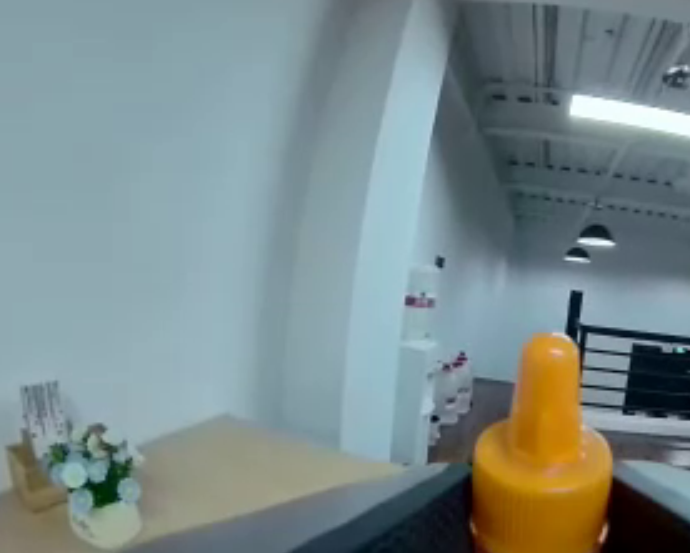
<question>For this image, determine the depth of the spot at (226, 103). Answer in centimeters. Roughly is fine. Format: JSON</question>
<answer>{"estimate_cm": 104}</answer>
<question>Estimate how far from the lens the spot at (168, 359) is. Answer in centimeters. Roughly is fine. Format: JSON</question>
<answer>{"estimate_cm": 102}</answer>
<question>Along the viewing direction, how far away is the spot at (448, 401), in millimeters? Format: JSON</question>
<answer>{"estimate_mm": 2928}</answer>
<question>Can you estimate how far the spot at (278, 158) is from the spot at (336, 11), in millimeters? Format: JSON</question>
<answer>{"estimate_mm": 619}</answer>
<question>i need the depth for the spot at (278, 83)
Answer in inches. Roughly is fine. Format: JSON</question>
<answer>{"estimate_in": 47}</answer>
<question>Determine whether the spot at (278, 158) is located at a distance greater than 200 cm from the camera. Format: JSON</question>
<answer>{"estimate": false}</answer>
